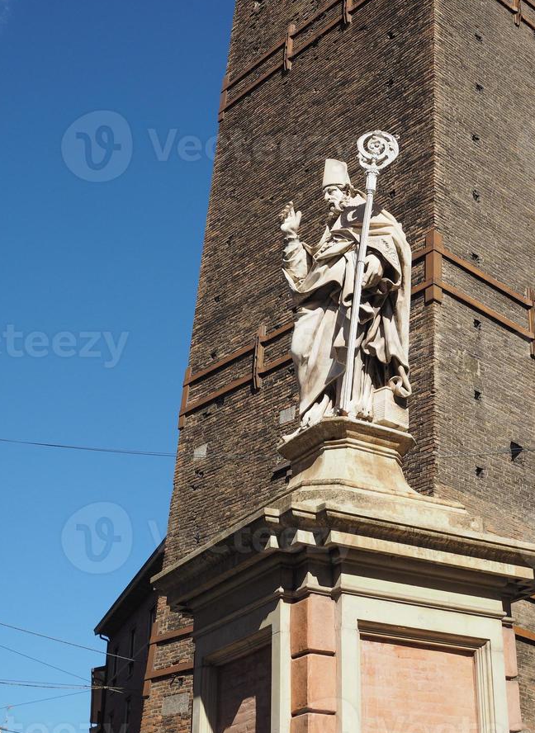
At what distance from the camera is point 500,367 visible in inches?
708

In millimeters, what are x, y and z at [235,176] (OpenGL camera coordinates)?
(-684, 4093, -24057)

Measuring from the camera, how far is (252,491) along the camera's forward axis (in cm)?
1917

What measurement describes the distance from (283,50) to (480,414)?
35.1ft

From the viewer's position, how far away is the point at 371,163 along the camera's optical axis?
7527 millimetres

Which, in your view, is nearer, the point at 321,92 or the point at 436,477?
the point at 436,477

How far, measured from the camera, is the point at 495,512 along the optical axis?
16.5 meters

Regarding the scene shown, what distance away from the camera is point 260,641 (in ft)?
21.0

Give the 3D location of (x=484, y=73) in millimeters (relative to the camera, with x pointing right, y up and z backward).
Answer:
(4017, 5425, -20674)

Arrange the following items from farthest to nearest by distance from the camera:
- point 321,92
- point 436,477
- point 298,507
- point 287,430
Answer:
point 321,92 → point 287,430 → point 436,477 → point 298,507

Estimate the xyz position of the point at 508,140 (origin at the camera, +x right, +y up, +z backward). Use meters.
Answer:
(4.45, 4.16, -20.57)

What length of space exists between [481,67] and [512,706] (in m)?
16.3

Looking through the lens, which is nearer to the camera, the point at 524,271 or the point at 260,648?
the point at 260,648

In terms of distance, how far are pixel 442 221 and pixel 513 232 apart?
2242mm

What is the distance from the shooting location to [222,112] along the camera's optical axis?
1009 inches

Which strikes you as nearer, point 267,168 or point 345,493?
point 345,493

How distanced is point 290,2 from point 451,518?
2018 cm

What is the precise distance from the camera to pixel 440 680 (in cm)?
635

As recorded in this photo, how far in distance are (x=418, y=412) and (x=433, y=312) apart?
5.35 feet

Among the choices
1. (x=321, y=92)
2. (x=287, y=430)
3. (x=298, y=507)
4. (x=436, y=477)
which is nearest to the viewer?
(x=298, y=507)

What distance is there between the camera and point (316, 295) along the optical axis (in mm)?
7485

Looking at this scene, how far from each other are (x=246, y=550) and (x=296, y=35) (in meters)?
19.4

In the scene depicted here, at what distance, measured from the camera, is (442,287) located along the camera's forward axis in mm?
17309
